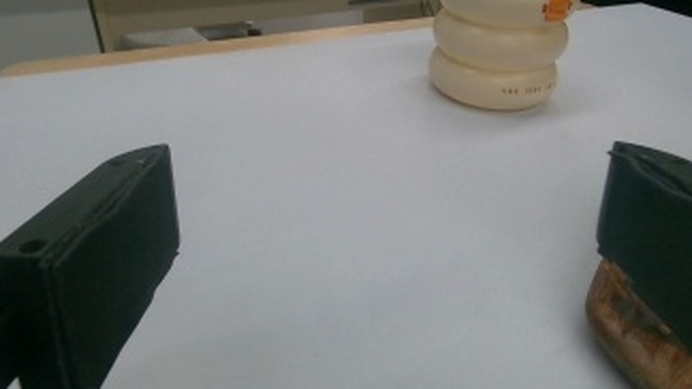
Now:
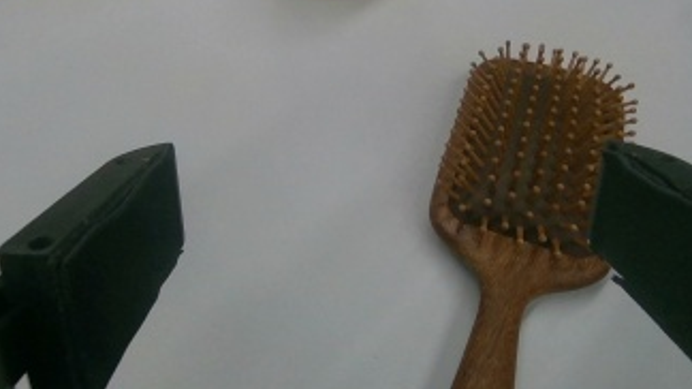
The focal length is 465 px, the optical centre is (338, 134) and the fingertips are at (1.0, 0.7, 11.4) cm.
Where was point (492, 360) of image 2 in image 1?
out of view
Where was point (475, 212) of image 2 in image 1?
[647, 318]
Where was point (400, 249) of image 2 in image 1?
[542, 343]
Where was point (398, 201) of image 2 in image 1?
[539, 295]
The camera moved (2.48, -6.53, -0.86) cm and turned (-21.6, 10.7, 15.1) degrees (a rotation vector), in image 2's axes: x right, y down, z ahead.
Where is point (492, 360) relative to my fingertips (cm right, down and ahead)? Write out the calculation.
In image 1: out of view, so can't triangulate
Depth by eye ≈ 17.3 cm
Right of the camera = (x − centre x) × depth ÷ focal length = (492 − 338) × 17.3 ÷ 465 = 5.7 cm
Down from the camera = (y − centre y) × depth ÷ focal length = (360 − 134) × 17.3 ÷ 465 = 8.4 cm
Offset = (right, down, depth) − fingertips = (5.7, 8.4, 17.3) − (1.0, 0.7, 11.4) = (4.7, 7.7, 5.9) cm
Between the fingers? no
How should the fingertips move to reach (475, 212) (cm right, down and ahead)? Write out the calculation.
In image 1: (647, 318)
Lens distortion: small
Corrected for the turn = (647, 318) rotated by (21.6, -10.7, -15.1) degrees = (535, 64)
Disparity in y = 64 − 212 = -148 px
Pixels from centre = 64 − 134 = -70 px
Depth = (focal length × move down − pixels from centre × move ahead) ÷ disparity = (465 × (-6.53) − (-70) × (-0.86)) ÷ (-148) = (-3036.45 − 60.2) ÷ (-148) = -3096.65 ÷ (-148) = 20.9 cm
Right of the camera = (x − centre x) × depth ÷ focal length = (475 − 338) × 20.9 ÷ 465 = 6.2 cm
Down from the camera = (y − centre y) × depth ÷ focal length = (212 − 134) × 20.9 ÷ 465 = 3.5 cm
Offset = (right, down, depth) − fingertips = (6.2, 3.5, 20.9) − (1.0, 0.7, 11.4) = (5.2, 2.8, 9.5) cm
Between the fingers? no
